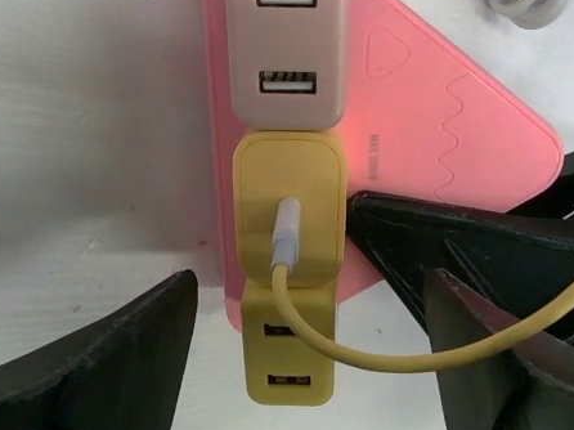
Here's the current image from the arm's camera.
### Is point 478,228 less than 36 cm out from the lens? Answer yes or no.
Yes

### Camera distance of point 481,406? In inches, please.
It's 3.7 in away.

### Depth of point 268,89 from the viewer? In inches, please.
That's 4.3 in.

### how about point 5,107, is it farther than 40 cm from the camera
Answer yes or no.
No

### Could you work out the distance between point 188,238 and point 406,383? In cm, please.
approx 21.1 cm

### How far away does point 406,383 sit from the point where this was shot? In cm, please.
33.9 cm from the camera.

